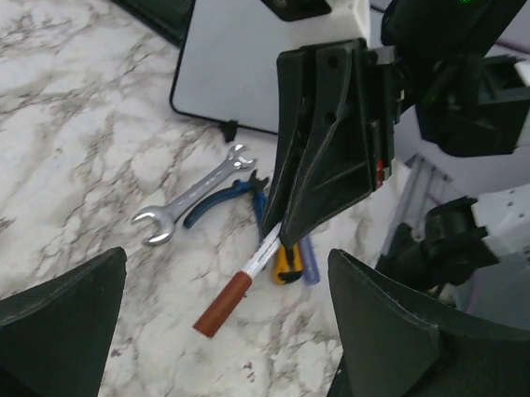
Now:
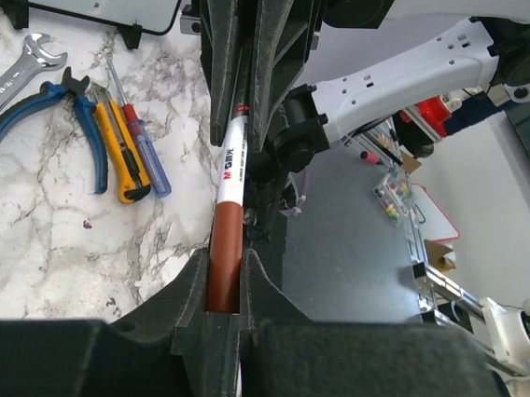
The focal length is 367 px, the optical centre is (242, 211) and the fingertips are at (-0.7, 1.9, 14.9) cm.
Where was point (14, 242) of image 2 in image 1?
[189, 295]
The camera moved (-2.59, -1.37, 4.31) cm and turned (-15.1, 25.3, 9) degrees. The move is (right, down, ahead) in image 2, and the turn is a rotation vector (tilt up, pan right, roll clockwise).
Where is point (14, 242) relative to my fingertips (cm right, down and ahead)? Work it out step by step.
Match in image 1: (189, 295)
Lens distortion: small
Corrected for the turn = (189, 295) rotated by (15.1, -25.3, -9) degrees = (13, 224)
Disparity in y = 224 - 242 = -18 px
Pixels from centre = 224 - 211 = 13 px
Depth = (focal length * move down - pixels from centre * move ahead) / disparity = (367 * (-1.37) - 13 * 4.31) / (-18) = (-502.79 - 56.03) / (-18) = -558.82 / (-18) = 31.0 cm
Right of the camera ~ -19.5 cm
Down from the camera ~ 2.7 cm
Offset = (right, down, depth) - fingertips = (-19.5, 2.7, 31.0) - (-0.7, 1.9, 14.9) = (-18.8, 0.8, 16.1) cm
If I closed now, would that point be between the fingertips? no
